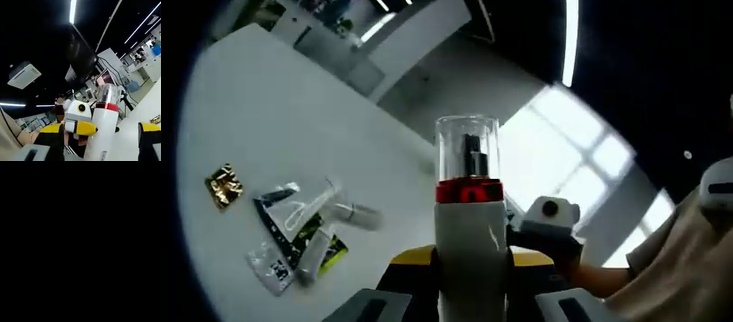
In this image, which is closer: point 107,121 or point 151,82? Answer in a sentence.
Of point 107,121 and point 151,82, the one in front from the camera's view is point 107,121.
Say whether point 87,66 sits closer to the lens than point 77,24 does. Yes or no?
yes
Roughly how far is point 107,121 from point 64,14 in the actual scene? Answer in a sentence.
distance from point 107,121 to point 64,14 is roughly 2.32 m
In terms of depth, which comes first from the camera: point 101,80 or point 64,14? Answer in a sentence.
Of point 64,14 and point 101,80, the one nearer the lens is point 101,80.
